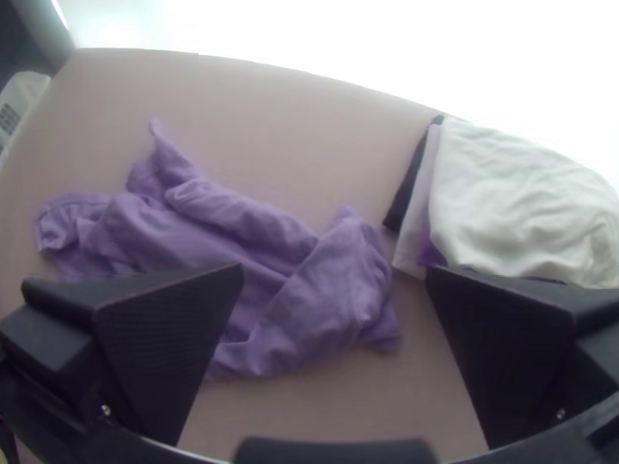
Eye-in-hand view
the spot at pixel (159, 166) camera distance = 0.340 m
the spot at pixel (564, 208) camera distance = 0.205 m
the spot at pixel (379, 27) camera distance = 0.392 m
the spot at pixel (358, 103) camera distance = 0.382 m
the spot at pixel (503, 84) camera distance = 0.387 m
the spot at pixel (287, 18) camera distance = 0.431 m
range to the spot at pixel (341, 373) = 0.285 m
